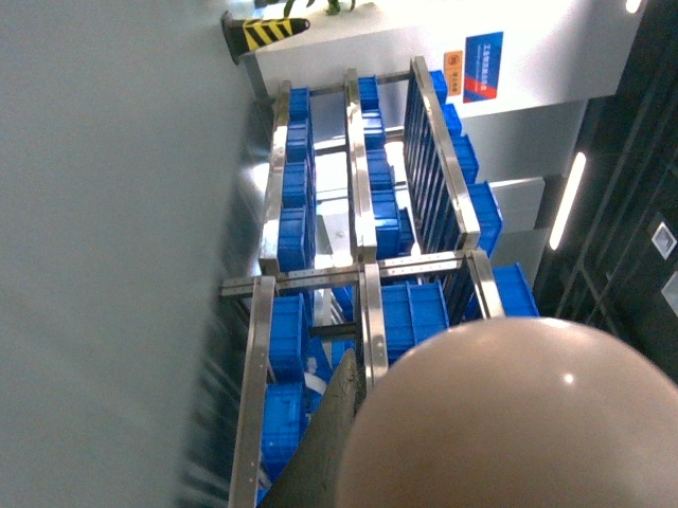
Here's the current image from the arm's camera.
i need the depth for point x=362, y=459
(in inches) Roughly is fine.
3

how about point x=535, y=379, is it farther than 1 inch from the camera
yep

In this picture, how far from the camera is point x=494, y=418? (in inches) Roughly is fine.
3

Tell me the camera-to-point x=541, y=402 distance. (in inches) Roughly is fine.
3

